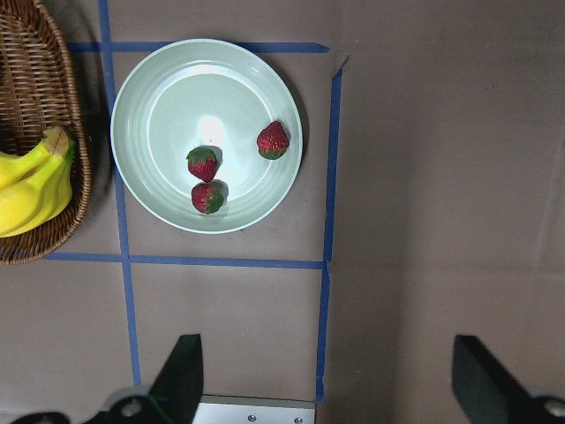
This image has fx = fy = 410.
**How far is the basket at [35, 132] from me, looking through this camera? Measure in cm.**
44.5 centimeters

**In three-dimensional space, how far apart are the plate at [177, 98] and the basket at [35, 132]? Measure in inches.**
6.4 inches

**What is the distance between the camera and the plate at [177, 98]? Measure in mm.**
432 millimeters

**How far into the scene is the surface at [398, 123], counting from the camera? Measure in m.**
0.432 meters

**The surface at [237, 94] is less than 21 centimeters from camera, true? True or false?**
false

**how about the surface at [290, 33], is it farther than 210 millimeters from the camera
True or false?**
true

